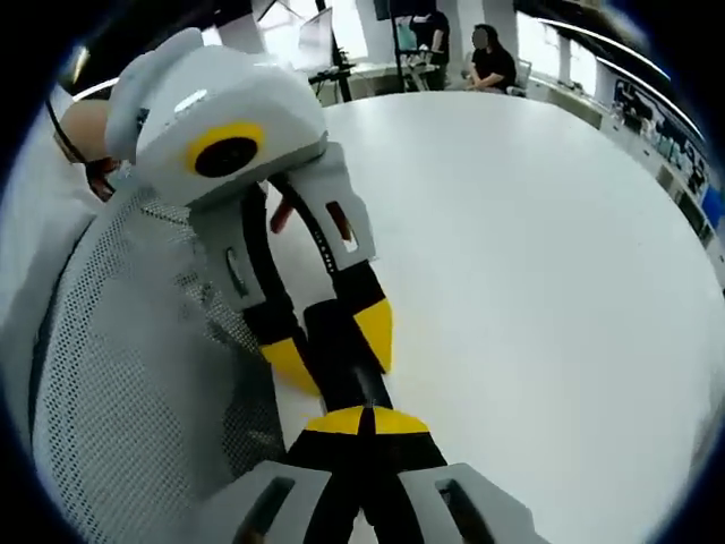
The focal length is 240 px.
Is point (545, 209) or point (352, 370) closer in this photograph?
point (352, 370)

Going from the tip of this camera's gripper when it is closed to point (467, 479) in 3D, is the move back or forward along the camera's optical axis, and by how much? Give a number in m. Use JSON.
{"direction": "back", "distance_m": 0.082}

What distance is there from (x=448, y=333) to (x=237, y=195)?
0.164 m

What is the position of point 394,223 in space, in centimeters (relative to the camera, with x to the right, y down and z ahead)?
(3.1, -6.5, 23.2)

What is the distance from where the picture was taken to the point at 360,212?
126 mm

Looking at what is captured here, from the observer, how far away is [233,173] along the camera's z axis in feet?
0.281

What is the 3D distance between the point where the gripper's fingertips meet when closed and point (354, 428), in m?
0.047

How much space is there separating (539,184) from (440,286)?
0.236 metres

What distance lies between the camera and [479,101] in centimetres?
47.9

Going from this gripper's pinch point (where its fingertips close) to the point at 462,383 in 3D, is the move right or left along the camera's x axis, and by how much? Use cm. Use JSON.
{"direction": "right", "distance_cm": 5.6}

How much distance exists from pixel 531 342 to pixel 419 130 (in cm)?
39.2

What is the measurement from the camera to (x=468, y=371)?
0.486 feet

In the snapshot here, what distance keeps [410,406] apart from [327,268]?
0.104 meters

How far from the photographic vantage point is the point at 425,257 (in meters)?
0.205

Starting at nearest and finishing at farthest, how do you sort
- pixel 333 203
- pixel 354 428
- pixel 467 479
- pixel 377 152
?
pixel 467 479 < pixel 354 428 < pixel 333 203 < pixel 377 152

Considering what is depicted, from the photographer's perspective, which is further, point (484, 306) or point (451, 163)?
point (451, 163)

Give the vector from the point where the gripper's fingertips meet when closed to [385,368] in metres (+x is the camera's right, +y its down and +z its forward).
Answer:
(0.004, -0.001, 0.028)

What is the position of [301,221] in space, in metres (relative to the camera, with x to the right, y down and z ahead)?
(-0.070, -0.077, 0.260)

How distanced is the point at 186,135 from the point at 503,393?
0.686ft

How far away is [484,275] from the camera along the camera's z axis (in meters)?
0.185

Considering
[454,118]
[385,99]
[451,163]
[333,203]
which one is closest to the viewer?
[333,203]

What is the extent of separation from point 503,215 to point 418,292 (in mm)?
138

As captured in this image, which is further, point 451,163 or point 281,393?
point 451,163

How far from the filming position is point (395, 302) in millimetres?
187

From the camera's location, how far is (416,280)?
0.637 feet

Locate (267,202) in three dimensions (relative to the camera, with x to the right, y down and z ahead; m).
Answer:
(-0.132, -0.120, 0.298)

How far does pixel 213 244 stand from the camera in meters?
0.116
